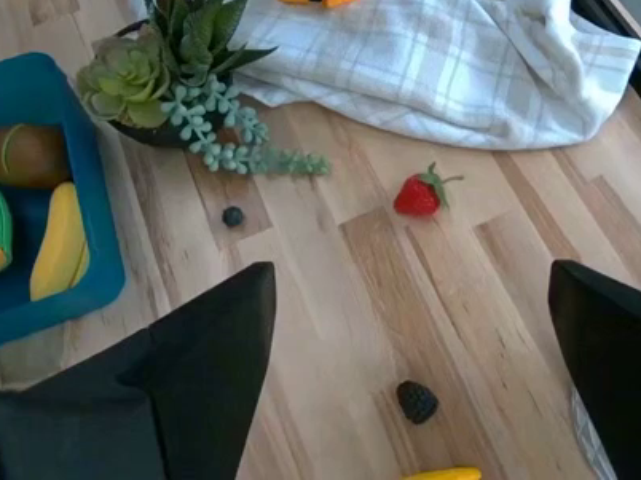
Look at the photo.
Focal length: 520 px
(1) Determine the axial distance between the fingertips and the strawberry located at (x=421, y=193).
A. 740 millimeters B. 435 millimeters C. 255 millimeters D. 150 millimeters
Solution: C.
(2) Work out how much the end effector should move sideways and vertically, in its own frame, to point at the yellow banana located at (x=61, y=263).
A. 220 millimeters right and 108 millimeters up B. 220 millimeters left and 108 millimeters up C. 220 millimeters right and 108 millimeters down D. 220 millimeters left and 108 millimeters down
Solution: D.
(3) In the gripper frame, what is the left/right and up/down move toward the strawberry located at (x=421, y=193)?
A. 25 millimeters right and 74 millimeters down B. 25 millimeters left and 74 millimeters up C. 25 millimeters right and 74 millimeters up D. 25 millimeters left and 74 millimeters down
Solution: A.
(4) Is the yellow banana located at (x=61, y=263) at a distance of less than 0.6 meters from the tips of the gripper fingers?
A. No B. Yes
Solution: B.
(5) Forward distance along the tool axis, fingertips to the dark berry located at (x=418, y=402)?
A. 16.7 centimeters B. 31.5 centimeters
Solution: A.
